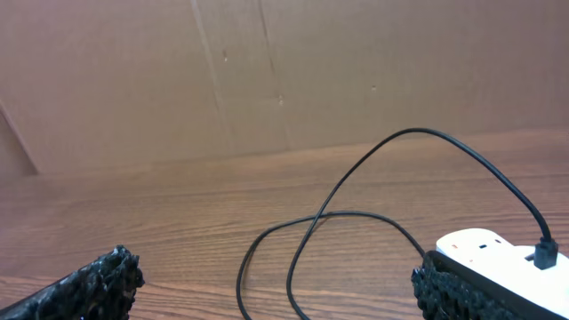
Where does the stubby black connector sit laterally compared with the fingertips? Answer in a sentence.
Measured sideways from the fingers, the position of the stubby black connector is 0.205 m to the right.

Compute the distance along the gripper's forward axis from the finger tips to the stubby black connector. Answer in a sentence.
The approach-axis offset between the TCP and the stubby black connector is 0.103 m.

